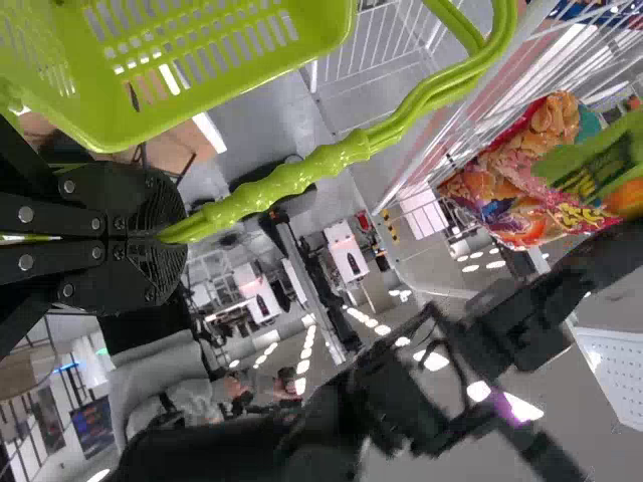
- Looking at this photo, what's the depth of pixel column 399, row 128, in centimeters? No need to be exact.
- Maybe 19 cm.
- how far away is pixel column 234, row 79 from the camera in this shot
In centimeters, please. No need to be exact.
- 32 cm from the camera.
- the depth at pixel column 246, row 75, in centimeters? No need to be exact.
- Approximately 32 cm.
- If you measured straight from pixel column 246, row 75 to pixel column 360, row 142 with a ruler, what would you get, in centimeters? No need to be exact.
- It comes to 18 cm.
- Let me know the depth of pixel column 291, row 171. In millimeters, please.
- Pixel column 291, row 171 sits about 183 mm away.
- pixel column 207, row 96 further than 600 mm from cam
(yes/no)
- No
